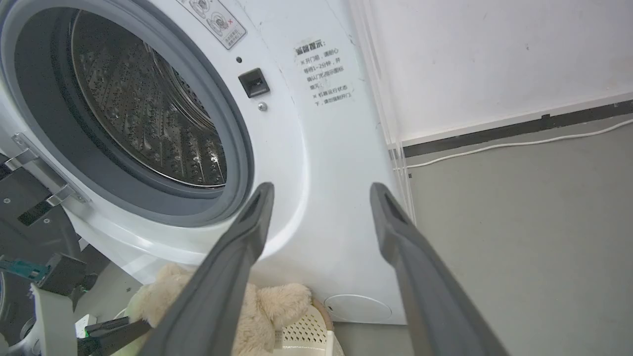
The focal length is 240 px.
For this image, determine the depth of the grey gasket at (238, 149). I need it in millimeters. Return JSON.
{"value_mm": 268}
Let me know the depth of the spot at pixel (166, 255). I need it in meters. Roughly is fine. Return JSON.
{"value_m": 0.45}
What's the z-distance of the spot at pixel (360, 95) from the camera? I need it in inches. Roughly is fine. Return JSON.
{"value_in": 7}
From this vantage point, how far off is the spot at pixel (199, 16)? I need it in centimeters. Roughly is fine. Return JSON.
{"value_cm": 19}
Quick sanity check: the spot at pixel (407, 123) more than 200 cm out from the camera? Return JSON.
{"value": false}
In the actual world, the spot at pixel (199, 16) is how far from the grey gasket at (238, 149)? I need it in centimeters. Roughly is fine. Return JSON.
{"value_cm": 13}
